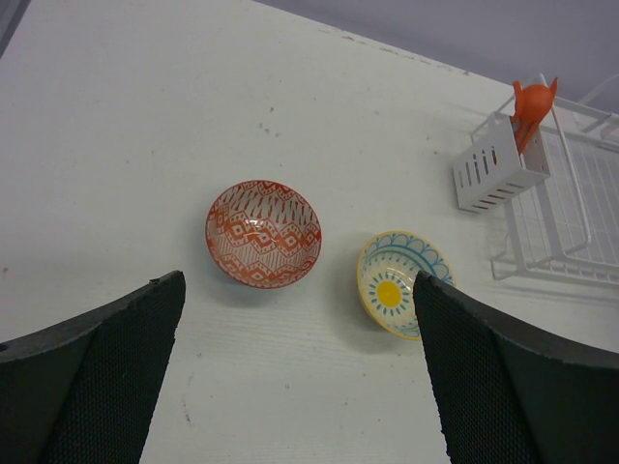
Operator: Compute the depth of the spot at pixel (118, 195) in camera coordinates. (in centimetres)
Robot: ~39.9 cm.
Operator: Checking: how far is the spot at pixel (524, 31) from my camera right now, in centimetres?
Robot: ~64.3 cm.
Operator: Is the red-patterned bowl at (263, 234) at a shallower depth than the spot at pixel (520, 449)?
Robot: No.
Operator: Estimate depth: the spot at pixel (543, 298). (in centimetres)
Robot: ~53.4 cm.
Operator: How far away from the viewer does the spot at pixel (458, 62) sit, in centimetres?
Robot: ~70.3 cm.
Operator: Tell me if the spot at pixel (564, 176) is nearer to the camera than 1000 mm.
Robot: Yes.
